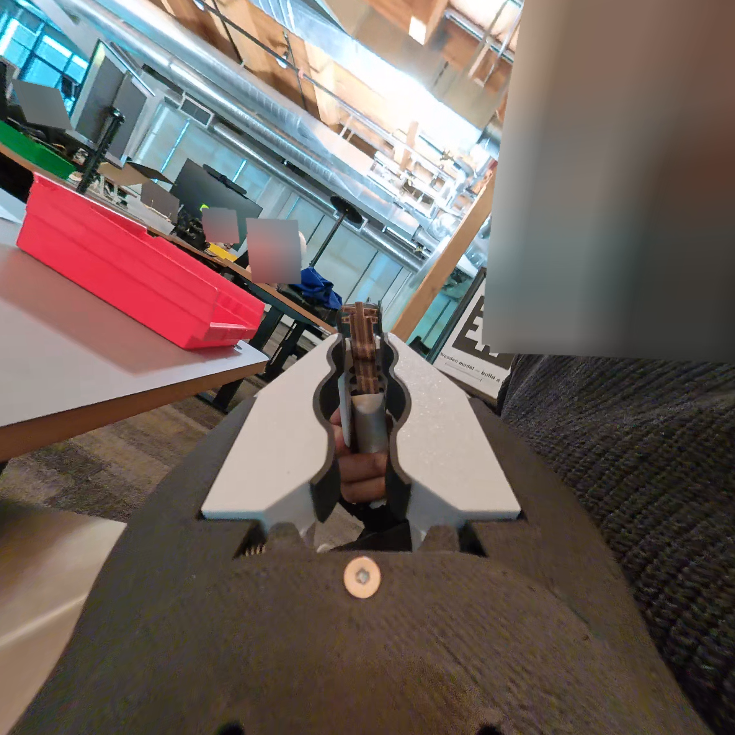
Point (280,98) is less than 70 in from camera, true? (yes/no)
No
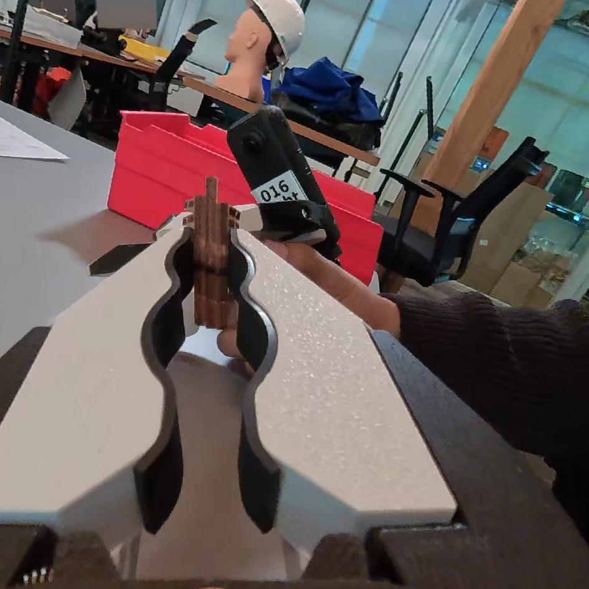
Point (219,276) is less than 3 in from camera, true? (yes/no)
No
